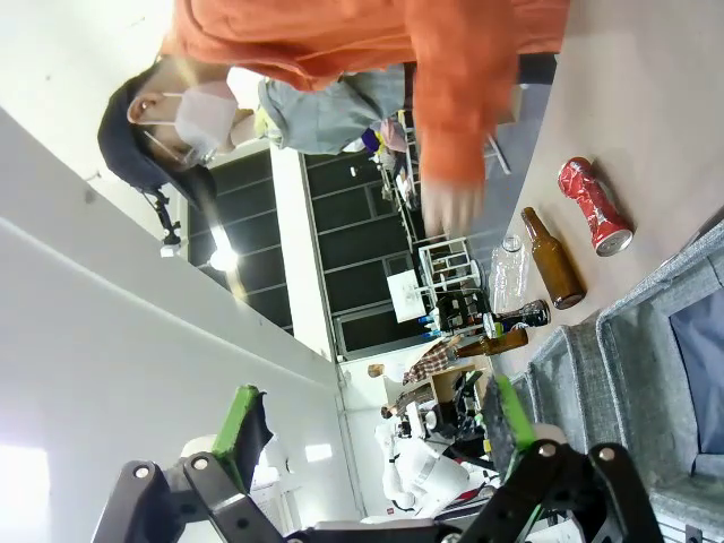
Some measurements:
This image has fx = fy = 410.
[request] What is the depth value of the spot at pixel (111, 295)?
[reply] 188.9 centimeters.
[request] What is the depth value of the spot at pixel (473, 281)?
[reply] 464.2 centimeters.
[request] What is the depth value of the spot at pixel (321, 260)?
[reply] 594.3 centimeters.
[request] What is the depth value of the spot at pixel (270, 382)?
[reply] 367.6 centimeters.
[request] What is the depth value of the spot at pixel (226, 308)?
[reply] 320.1 centimeters.
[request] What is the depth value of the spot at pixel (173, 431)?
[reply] 209.4 centimeters.
